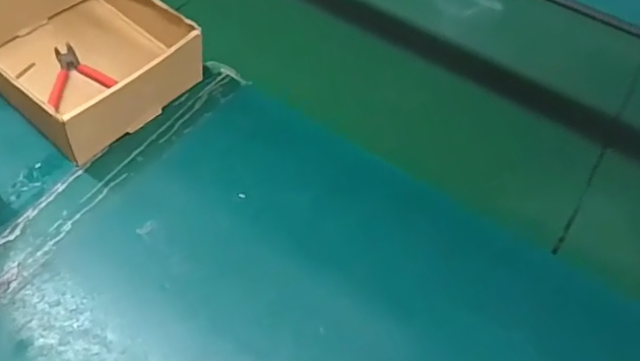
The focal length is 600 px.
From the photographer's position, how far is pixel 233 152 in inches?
23.04

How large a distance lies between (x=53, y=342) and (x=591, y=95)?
2.489ft

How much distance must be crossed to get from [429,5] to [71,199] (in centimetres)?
68.3

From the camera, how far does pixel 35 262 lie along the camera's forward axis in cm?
49.9

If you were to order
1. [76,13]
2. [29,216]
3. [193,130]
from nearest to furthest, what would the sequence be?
1. [29,216]
2. [193,130]
3. [76,13]

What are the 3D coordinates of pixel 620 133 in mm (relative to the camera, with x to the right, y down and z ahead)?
(324, -53, 693)

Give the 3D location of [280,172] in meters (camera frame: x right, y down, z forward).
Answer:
(-0.040, -0.008, 0.574)

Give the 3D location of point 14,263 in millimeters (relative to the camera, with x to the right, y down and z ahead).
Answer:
(-265, 72, 494)

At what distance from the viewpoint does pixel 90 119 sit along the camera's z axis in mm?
532

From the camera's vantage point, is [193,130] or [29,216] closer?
[29,216]

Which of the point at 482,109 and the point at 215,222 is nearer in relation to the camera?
the point at 215,222

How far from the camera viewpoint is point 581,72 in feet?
2.836

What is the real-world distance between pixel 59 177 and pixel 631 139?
0.603m

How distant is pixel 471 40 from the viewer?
3.265 feet

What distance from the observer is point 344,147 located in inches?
22.75

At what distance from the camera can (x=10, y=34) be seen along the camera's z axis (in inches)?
24.82

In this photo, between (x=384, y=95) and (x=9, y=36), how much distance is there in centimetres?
42.6

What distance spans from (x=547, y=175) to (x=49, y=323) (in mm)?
509

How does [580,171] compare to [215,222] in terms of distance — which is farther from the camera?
[580,171]

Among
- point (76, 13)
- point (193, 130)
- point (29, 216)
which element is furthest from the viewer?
point (76, 13)

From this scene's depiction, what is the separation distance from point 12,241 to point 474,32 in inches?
29.85

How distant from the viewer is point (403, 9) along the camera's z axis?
1040 millimetres

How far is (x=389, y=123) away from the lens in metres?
0.689
